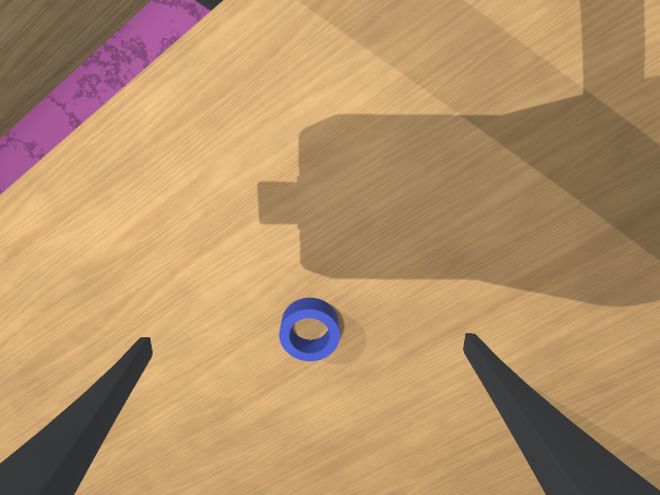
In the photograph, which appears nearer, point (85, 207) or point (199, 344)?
point (85, 207)

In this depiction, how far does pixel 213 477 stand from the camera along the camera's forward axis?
0.40 metres

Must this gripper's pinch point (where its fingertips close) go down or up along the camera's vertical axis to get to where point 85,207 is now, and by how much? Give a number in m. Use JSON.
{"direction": "up", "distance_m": 0.062}

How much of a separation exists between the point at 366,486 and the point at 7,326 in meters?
0.36

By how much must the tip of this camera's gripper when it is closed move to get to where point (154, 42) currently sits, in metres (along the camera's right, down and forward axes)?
(-0.387, -0.492, 0.757)

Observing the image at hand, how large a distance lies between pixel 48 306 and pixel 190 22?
2.564ft

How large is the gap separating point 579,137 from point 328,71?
177 mm

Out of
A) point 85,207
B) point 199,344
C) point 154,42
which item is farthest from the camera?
point 154,42

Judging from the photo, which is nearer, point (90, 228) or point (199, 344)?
point (90, 228)

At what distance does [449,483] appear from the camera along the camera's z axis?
40.0cm

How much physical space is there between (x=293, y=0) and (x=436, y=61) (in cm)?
9.9

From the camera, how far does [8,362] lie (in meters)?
0.34

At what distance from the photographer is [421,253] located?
1.026ft

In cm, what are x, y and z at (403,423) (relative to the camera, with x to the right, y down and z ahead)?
(6.7, 16.1, 37.3)

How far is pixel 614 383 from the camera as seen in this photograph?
0.36 meters

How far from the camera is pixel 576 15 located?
0.843ft

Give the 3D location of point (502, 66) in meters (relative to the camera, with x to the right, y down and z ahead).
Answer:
(0.112, -0.117, 0.267)

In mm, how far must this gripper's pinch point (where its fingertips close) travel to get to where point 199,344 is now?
233

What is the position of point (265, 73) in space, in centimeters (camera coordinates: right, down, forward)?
(-4.3, -11.5, 26.6)

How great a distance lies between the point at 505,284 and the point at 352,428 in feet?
0.62

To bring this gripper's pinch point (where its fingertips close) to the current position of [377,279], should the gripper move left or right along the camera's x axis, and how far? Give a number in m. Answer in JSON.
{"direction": "right", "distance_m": 0.045}

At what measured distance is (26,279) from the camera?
317mm

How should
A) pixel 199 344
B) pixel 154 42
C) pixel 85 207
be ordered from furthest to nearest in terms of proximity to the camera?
pixel 154 42 → pixel 199 344 → pixel 85 207

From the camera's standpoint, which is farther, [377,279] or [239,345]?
[239,345]

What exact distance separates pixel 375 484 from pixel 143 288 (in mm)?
290

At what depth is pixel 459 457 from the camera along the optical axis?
1.272 ft

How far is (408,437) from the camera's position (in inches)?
14.91
